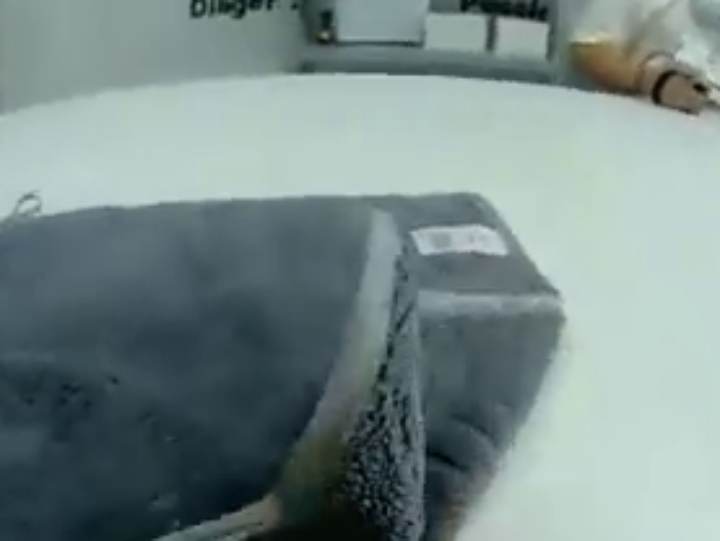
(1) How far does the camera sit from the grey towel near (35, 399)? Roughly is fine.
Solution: 19 cm
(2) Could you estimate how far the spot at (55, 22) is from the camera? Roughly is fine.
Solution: 230 cm
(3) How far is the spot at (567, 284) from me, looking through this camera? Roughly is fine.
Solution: 28 cm
